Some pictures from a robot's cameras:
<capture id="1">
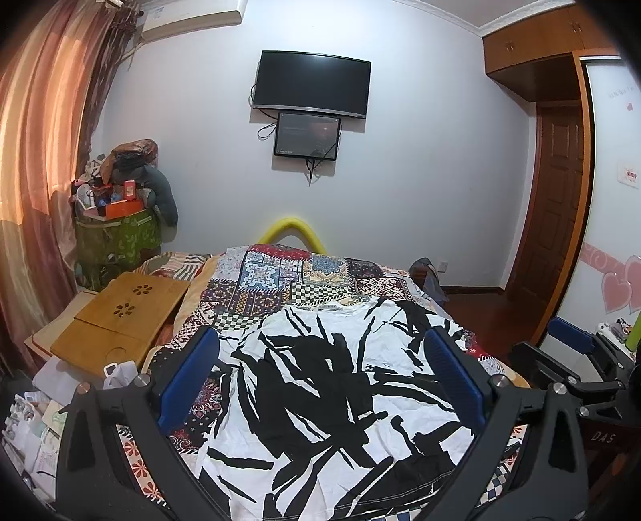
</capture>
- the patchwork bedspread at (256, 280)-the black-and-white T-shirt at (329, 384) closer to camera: The black-and-white T-shirt
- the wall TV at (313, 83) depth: 4 ft
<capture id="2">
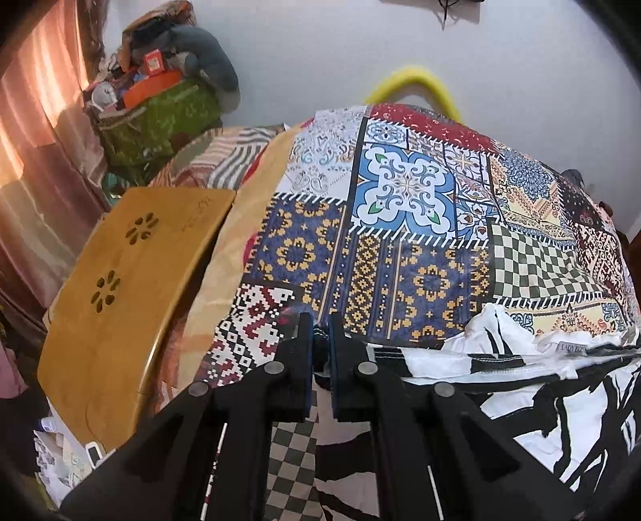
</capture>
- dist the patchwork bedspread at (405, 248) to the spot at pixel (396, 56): 3 ft
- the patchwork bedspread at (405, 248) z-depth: 1 ft
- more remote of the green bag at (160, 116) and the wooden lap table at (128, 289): The green bag
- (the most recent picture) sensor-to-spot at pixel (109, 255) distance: 1 ft
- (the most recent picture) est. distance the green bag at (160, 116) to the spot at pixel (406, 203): 3 ft
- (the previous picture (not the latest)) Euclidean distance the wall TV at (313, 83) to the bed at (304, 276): 4 ft
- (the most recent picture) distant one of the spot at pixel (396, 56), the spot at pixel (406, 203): The spot at pixel (396, 56)
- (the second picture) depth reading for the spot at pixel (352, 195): 1 ft
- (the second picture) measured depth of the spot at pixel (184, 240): 1 ft
